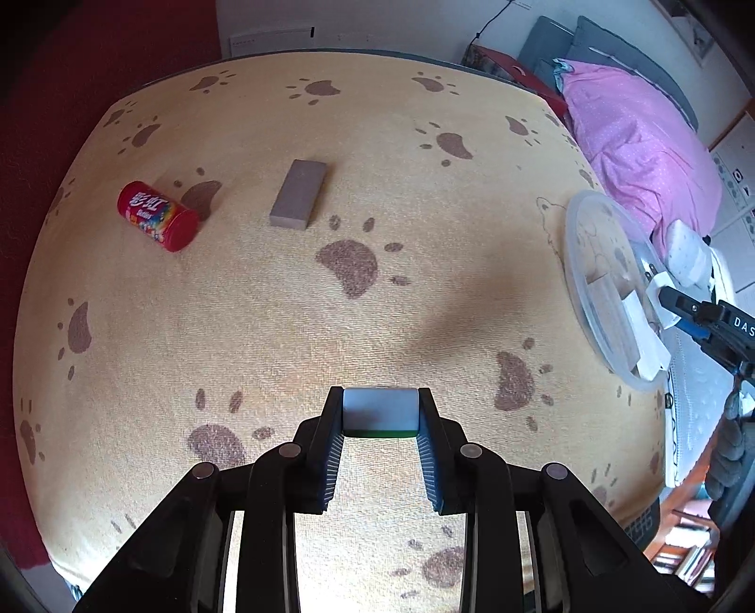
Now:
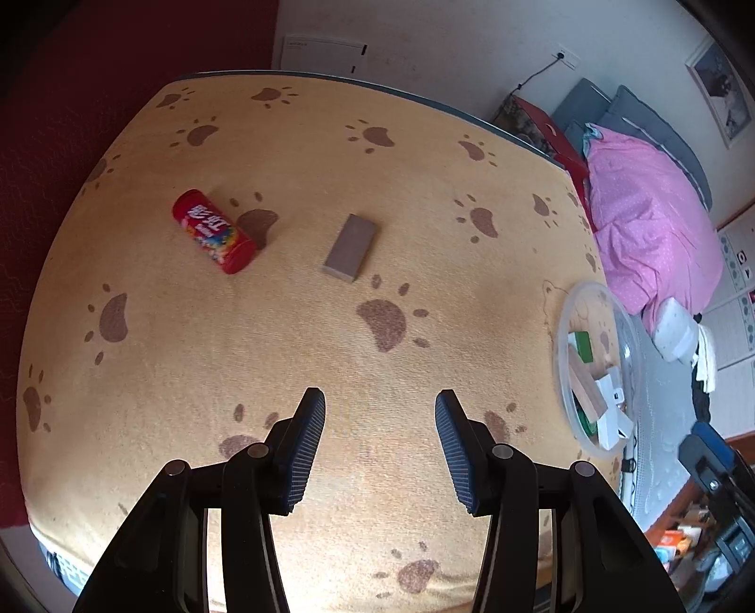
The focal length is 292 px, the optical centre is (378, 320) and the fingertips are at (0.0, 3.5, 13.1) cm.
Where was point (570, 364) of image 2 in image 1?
[588, 287]
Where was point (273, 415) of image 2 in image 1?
[237, 395]
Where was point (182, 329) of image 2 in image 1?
[136, 321]
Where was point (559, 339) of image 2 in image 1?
[570, 259]
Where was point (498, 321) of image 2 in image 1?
[492, 245]
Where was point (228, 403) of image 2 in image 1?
[188, 391]
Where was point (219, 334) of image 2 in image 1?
[171, 317]
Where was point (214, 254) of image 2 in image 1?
[155, 234]
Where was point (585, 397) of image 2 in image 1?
[614, 324]
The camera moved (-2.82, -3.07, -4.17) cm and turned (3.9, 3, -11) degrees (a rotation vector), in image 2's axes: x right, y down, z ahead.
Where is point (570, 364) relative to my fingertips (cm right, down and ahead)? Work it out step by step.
In image 1: (588, 287)
Lens distortion: too large to triangulate
Estimated depth ≈ 26.1 cm
Right of the camera ≈ 20.6 cm
Down from the camera ≈ 4.8 cm
From the fingertips = (right, down, depth) - fingertips = (20.6, 4.8, 26.1) - (0.0, 3.5, 13.1) = (20.6, 1.3, 13.0) cm
Between the fingers? no
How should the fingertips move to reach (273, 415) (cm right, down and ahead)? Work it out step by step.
In image 1: (237, 395)
Lens distortion: too large to triangulate
Estimated depth ≈ 19.6 cm
Right of the camera ≈ -7.7 cm
Down from the camera ≈ 7.0 cm
From the fingertips = (right, down, depth) - fingertips = (-7.7, 7.0, 19.6) - (0.0, 3.5, 13.1) = (-7.7, 3.5, 6.5) cm
Between the fingers? no
